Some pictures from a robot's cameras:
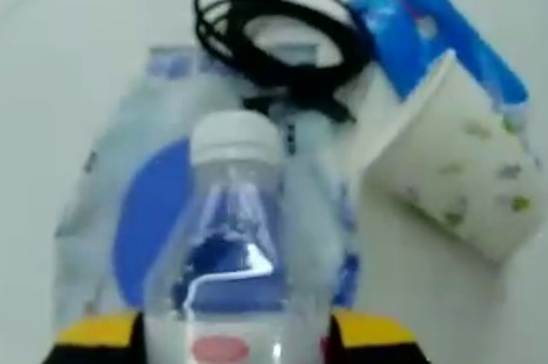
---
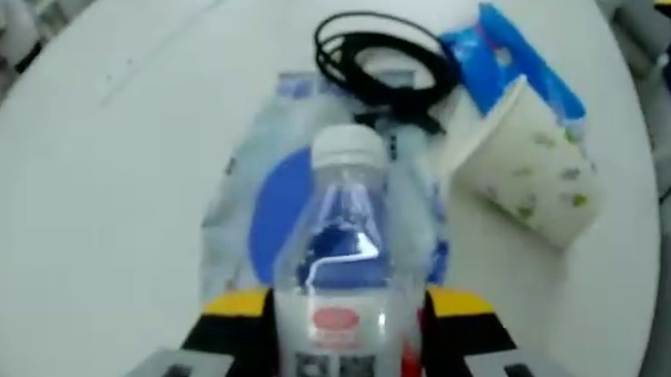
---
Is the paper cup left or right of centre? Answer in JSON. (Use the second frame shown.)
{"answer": "right"}

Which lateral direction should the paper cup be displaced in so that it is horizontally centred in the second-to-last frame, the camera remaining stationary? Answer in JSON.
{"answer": "left"}

